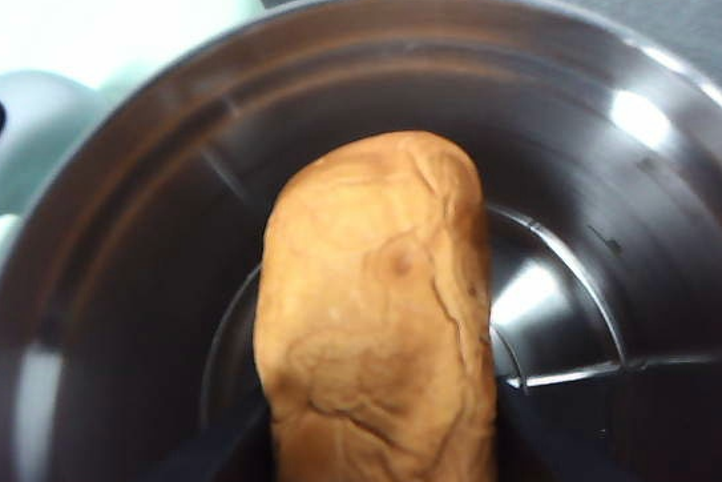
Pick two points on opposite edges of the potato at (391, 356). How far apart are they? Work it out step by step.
Real size ≈ 4.3 cm
Opposite edges: (256, 365), (489, 351)
Size in pixels = √((489 − 256)² + (365 − 351)²) = 233 px
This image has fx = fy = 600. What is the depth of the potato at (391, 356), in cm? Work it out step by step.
Depth = focal length × real size ÷ size in pixels = 600 × 4.3 ÷ 233 = 11.1 cm
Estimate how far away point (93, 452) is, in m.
0.132
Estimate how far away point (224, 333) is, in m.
0.170
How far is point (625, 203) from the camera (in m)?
0.138
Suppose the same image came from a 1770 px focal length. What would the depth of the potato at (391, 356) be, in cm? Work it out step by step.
Depth = focal length × real size ÷ size in pixels = 1770 × 4.3 ÷ 233 = 32.7 cm
